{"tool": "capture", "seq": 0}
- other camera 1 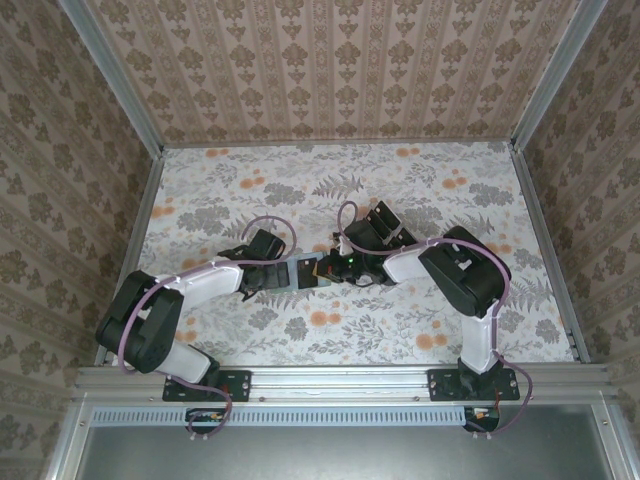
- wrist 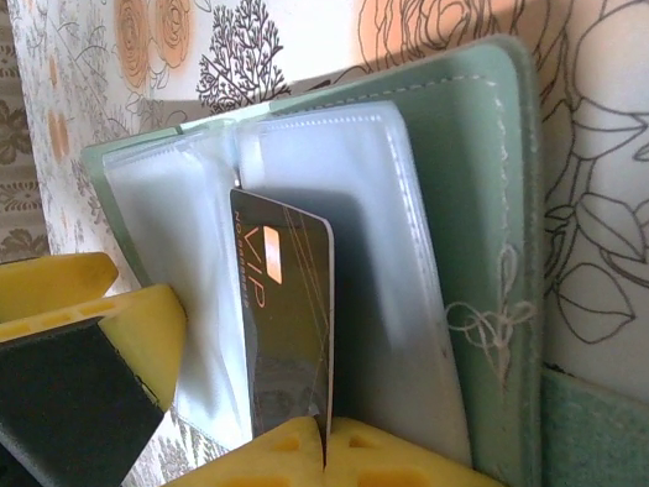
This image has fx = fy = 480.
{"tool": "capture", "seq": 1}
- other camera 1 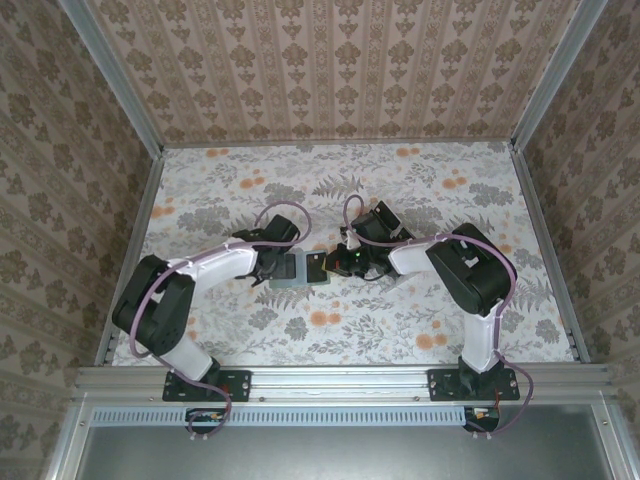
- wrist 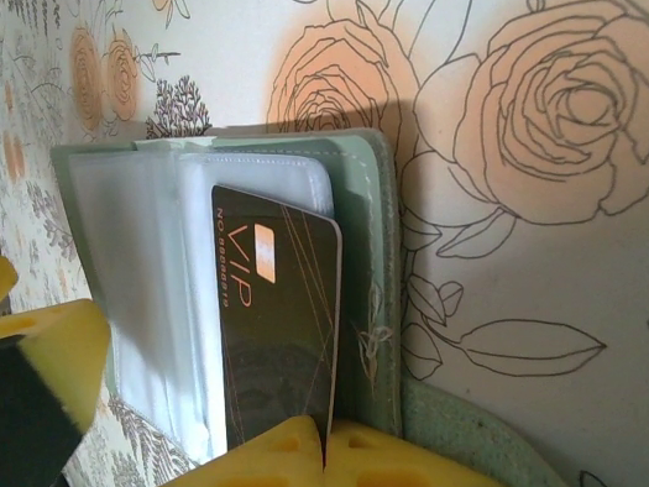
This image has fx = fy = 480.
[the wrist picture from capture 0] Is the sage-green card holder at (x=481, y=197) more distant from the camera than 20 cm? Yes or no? no
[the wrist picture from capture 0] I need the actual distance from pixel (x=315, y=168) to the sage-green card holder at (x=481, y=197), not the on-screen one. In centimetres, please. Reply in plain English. Roughly 3.2 cm in a straight line.
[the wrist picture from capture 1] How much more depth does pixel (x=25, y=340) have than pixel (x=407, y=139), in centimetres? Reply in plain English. 4.7 cm, approximately.
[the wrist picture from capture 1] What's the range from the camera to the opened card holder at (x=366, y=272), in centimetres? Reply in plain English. Maybe 8.2 cm.
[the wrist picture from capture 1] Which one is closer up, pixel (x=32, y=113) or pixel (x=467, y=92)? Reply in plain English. Pixel (x=467, y=92), by the look of it.
